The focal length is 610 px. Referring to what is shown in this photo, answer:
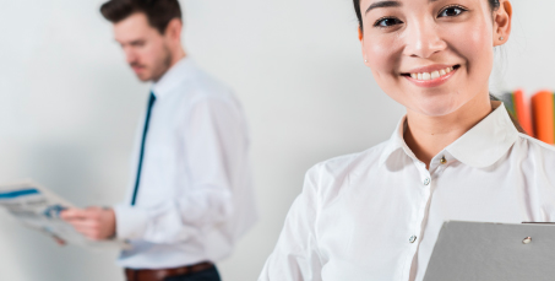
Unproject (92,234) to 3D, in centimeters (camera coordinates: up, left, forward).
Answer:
(-32, 62, 206)

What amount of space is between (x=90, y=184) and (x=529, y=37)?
185 centimetres

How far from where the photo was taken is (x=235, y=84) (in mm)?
2431

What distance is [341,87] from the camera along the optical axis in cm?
244

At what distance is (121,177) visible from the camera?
2393 millimetres

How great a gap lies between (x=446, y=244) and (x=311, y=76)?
1882 mm

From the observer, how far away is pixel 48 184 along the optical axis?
2.41m

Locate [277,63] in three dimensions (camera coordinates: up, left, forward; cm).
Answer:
(31, 0, 245)

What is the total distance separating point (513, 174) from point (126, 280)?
184 centimetres

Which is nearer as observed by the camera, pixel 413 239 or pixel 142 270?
pixel 413 239

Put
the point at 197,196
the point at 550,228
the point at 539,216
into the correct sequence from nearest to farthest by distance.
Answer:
the point at 550,228, the point at 539,216, the point at 197,196

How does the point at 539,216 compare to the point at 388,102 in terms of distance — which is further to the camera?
the point at 388,102

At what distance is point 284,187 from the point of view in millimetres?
2432

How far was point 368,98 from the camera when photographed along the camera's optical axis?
2440 mm

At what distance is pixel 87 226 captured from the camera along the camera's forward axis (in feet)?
6.67

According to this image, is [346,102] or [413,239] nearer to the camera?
[413,239]

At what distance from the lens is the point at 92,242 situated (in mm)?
2136

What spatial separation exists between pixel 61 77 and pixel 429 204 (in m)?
1.93

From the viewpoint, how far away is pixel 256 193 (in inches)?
95.0

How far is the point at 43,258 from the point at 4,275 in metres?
0.17

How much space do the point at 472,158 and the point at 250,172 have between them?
63.9 inches

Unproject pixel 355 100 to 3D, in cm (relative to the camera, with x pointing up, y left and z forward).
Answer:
(16, -31, 244)

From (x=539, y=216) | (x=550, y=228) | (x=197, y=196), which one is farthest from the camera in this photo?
(x=197, y=196)
